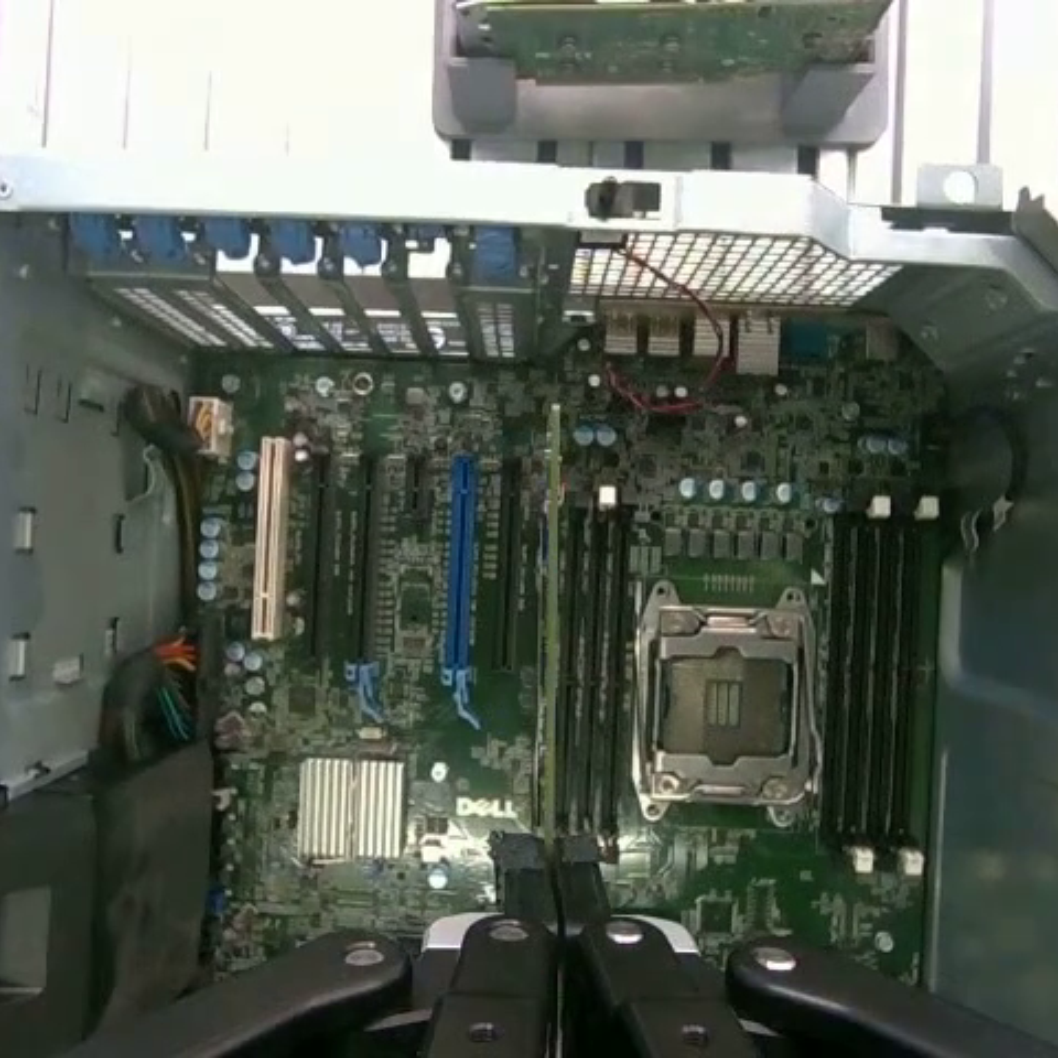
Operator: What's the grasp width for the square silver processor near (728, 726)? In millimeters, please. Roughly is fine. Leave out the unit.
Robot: 74
